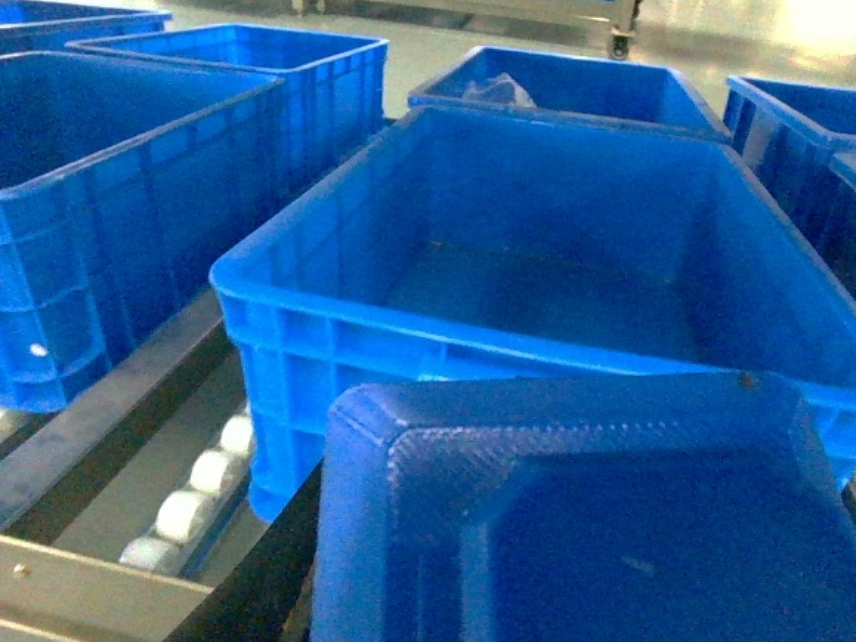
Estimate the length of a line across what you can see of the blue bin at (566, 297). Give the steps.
Physical size: about 33.0 cm
Edge pixels: (225, 322), (833, 278)
Size in pixels = sqrt((833 - 225)^2 + (322 - 278)^2) = 610 px
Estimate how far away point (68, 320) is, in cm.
40.6
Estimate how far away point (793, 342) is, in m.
0.353
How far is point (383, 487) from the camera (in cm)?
7.0
